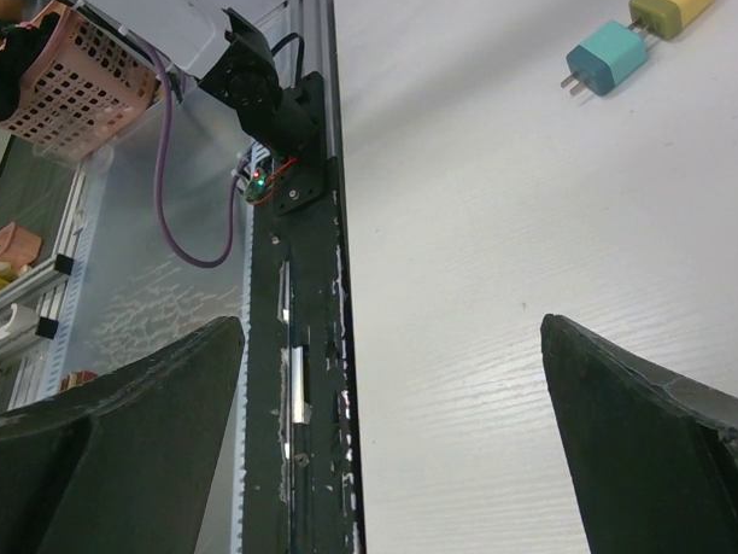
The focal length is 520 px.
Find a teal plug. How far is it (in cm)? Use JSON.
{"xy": [608, 56], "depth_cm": 39.6}
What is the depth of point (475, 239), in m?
0.426
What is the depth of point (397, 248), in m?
0.468
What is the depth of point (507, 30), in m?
0.505
